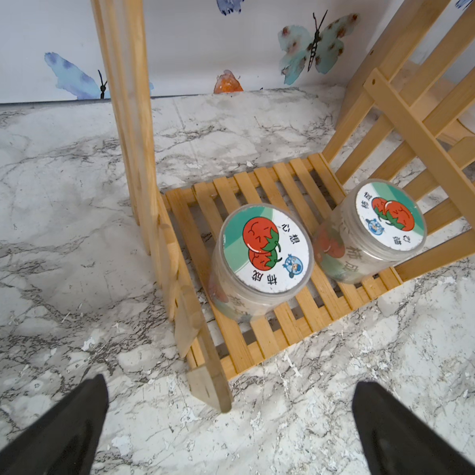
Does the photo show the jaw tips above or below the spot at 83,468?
above
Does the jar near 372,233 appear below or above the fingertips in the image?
above
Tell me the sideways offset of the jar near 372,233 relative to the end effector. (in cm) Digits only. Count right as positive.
13.4
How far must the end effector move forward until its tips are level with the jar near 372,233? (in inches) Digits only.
6.4
